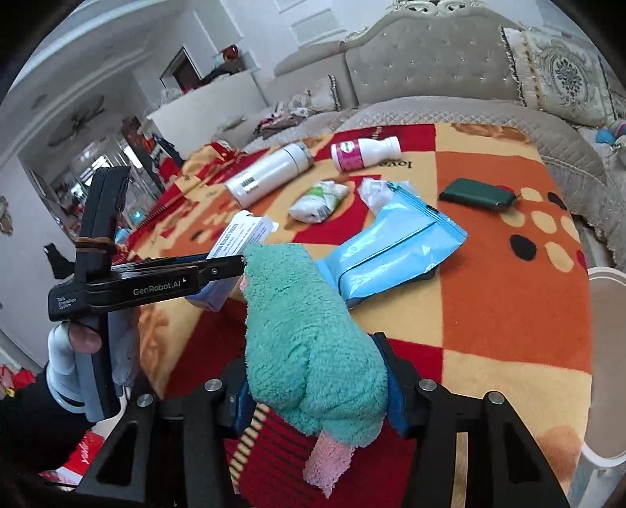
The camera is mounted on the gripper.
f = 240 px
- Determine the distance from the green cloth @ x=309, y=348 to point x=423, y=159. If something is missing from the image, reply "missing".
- I get 35.8 cm.
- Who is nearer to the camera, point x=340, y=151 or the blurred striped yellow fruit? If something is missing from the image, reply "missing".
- missing
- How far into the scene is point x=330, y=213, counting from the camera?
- 29.8 cm.
